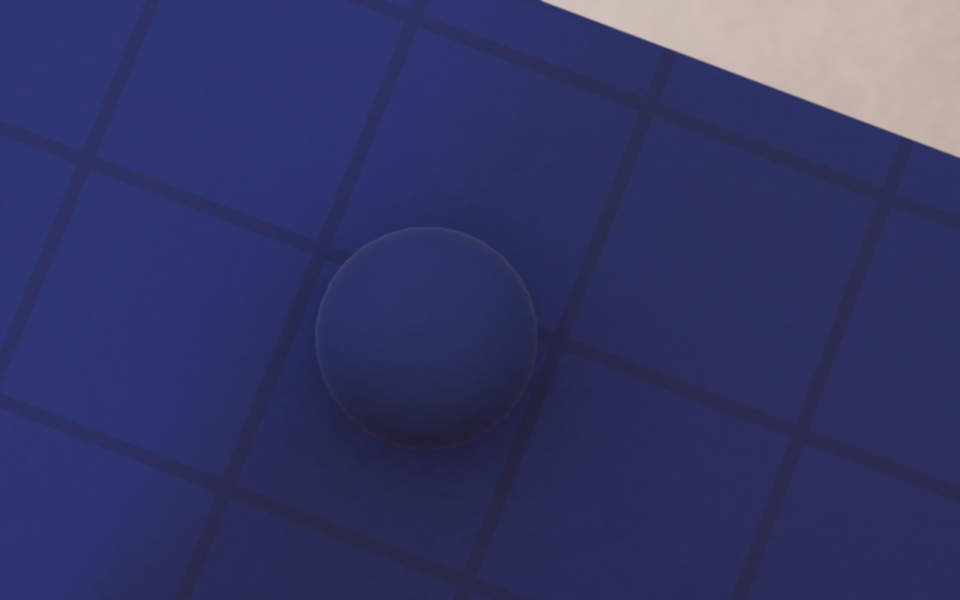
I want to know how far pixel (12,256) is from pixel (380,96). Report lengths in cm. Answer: The straight-line distance between pixel (12,256) and pixel (380,96) is 7.6 cm.
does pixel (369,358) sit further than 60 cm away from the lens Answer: No.
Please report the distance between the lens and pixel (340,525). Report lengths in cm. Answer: From where the picture was taken, pixel (340,525) is about 40.0 cm away.
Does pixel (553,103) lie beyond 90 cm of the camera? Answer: No.
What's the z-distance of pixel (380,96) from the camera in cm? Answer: Looking through the camera, pixel (380,96) is about 41.0 cm away.
